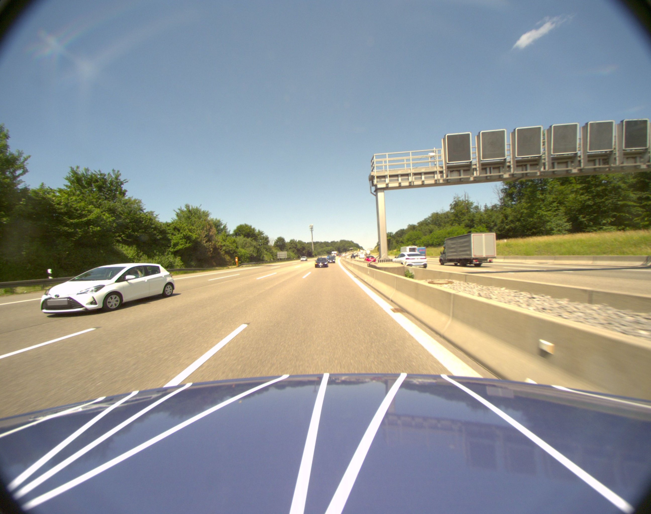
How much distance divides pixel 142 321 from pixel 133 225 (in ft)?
97.8

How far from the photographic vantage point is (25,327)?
20.3 ft

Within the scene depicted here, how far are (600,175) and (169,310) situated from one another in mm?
75286

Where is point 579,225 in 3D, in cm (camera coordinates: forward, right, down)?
(5427, 5994, -801)

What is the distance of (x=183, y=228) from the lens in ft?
120

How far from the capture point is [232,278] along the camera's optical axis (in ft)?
62.5

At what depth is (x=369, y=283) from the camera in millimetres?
12002

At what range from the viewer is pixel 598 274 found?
45.1ft

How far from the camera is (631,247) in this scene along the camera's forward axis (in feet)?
74.0

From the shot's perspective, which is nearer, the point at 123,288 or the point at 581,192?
the point at 123,288

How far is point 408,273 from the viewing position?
1262 cm

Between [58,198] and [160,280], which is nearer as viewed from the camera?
[160,280]

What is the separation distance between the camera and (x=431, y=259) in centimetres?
1634

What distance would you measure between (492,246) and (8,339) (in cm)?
2544

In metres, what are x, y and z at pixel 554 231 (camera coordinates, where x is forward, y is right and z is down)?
(48.99, 48.87, -6.00)

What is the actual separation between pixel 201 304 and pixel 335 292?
5.48 metres

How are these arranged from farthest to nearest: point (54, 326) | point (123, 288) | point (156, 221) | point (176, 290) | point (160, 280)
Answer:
1. point (156, 221)
2. point (176, 290)
3. point (160, 280)
4. point (123, 288)
5. point (54, 326)

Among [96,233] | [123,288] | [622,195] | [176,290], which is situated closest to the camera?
[123,288]

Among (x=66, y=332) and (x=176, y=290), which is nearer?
(x=66, y=332)

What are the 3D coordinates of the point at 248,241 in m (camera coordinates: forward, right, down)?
(64.18, -22.03, -5.10)

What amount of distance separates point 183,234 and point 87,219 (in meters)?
13.7

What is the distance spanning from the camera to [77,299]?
22.4 ft

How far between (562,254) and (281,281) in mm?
33266
